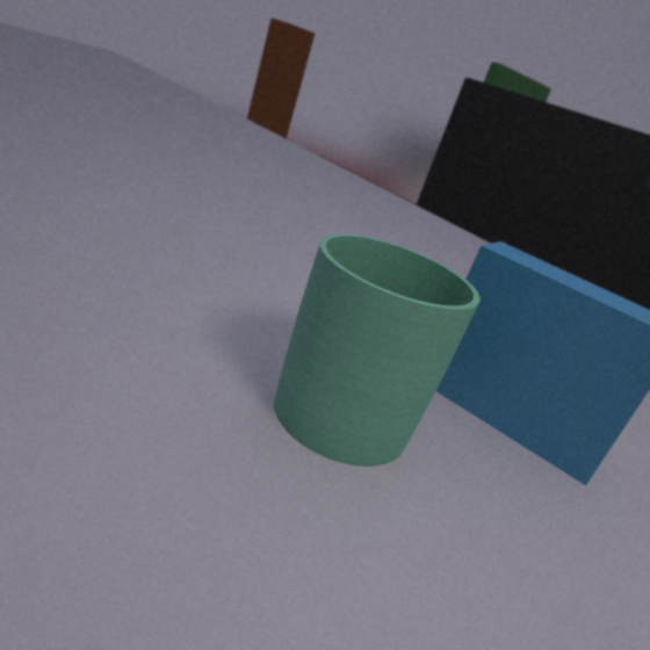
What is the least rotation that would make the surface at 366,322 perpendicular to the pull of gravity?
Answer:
~89 deg
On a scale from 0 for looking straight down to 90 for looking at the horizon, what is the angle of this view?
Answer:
~66 deg
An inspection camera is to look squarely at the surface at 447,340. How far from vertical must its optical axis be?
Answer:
~89 deg
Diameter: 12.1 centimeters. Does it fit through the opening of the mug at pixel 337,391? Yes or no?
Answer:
No
